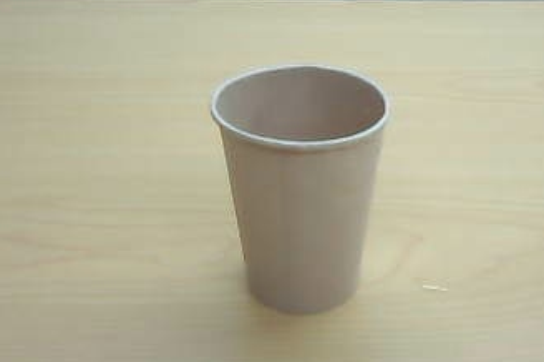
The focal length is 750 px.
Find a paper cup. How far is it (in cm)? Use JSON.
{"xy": [301, 195], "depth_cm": 29.7}
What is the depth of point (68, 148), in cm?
46.4
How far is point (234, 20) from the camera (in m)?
0.668
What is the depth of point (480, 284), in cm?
35.5
